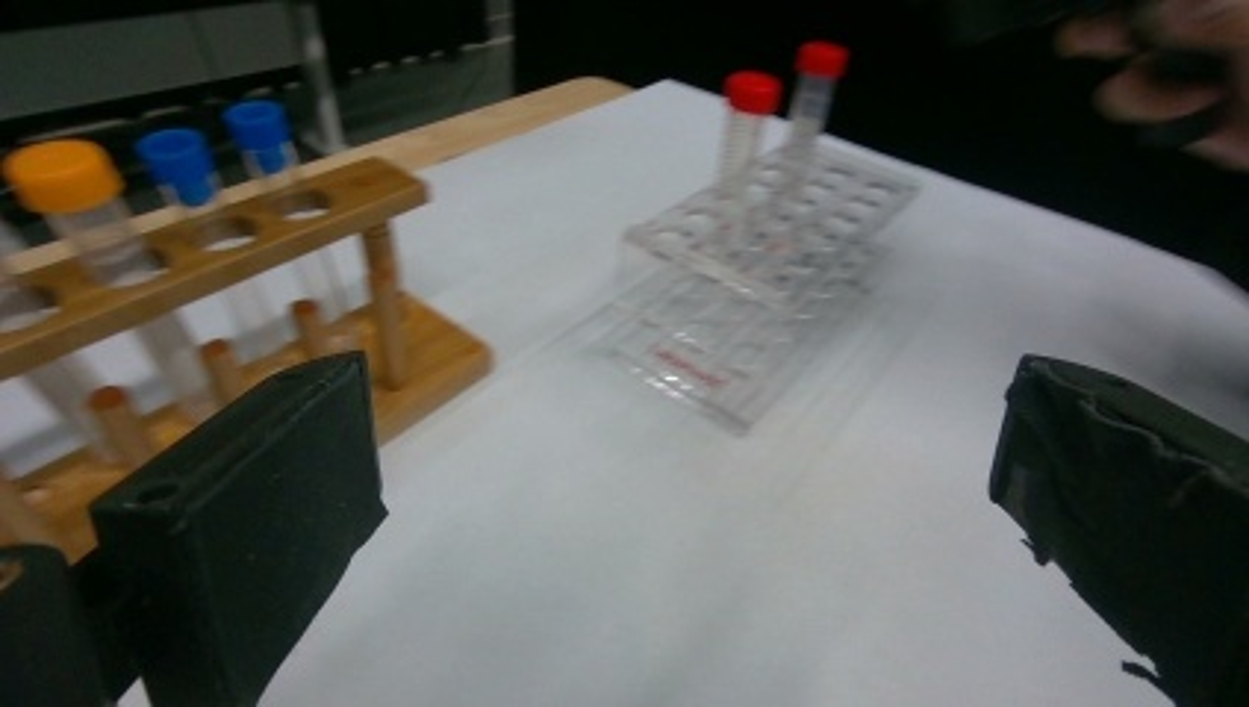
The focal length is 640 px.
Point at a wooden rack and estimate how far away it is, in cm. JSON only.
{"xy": [428, 357], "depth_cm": 28.6}
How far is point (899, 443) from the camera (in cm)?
29.4
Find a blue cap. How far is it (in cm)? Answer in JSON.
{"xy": [175, 154], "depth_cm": 18.9}
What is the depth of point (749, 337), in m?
0.264
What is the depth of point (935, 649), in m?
0.220
